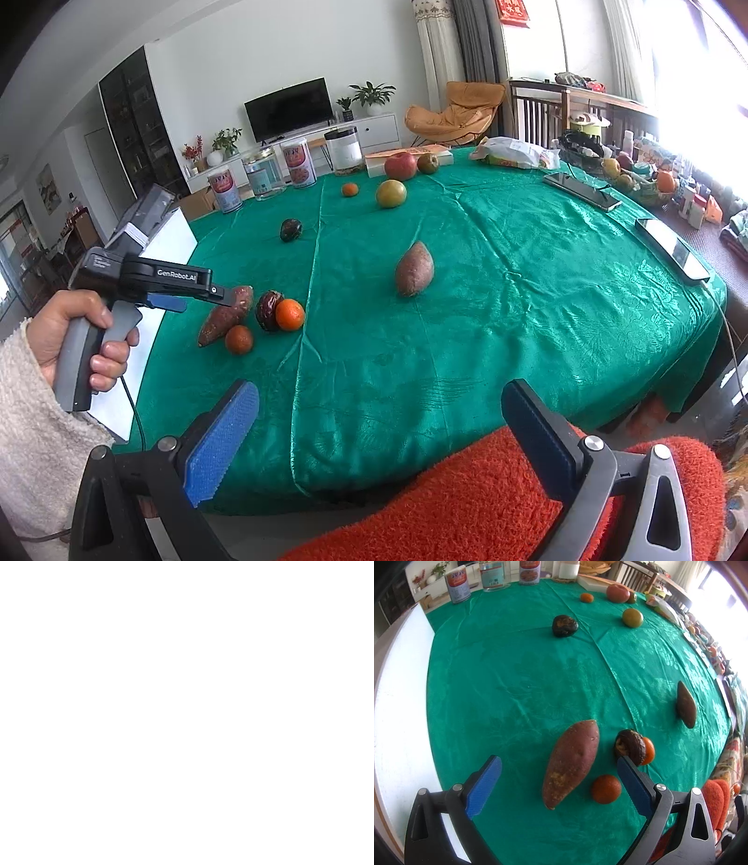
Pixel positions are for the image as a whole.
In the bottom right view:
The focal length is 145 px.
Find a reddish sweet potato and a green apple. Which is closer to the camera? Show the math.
Reddish sweet potato: at (570, 761), depth: about 11.5 cm
Green apple: at (632, 617), depth: about 22.7 cm
Depths: 11.5 < 22.7
Answer: reddish sweet potato
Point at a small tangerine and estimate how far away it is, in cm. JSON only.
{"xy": [586, 597], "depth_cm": 25.5}
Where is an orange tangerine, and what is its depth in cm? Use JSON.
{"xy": [606, 789], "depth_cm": 11.9}
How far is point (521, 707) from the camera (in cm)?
16.1
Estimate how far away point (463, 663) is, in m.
0.17
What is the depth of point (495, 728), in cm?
14.9
